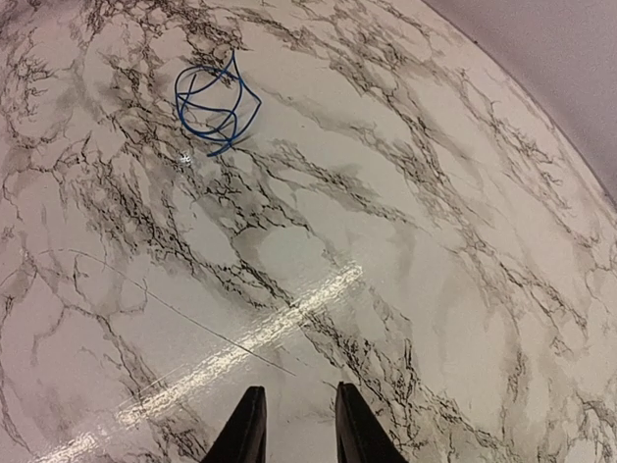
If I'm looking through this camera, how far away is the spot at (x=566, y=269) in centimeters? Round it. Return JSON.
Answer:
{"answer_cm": 26}
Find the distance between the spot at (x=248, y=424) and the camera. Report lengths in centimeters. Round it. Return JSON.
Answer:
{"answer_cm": 7}
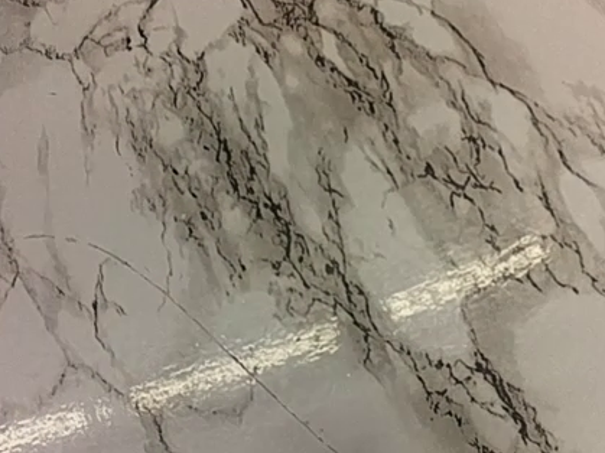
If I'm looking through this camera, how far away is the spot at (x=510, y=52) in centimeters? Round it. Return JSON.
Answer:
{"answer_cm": 16}
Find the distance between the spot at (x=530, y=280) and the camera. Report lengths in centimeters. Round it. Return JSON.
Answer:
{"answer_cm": 14}
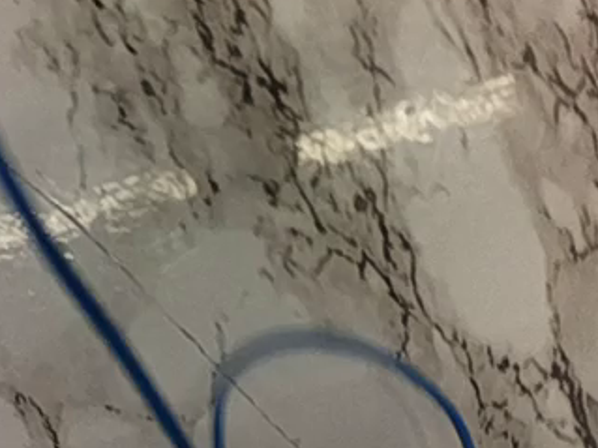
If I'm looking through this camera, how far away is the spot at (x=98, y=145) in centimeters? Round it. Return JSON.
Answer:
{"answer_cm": 12}
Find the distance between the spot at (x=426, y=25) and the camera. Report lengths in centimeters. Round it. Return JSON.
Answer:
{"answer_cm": 12}
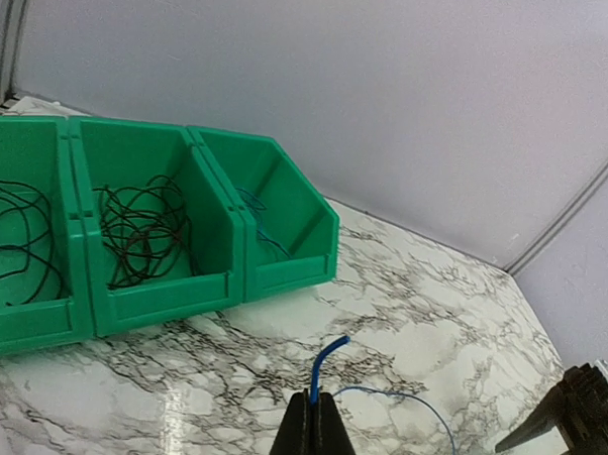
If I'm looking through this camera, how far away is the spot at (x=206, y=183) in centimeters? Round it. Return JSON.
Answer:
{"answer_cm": 28}
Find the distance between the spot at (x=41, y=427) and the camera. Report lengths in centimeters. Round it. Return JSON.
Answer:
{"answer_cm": 14}
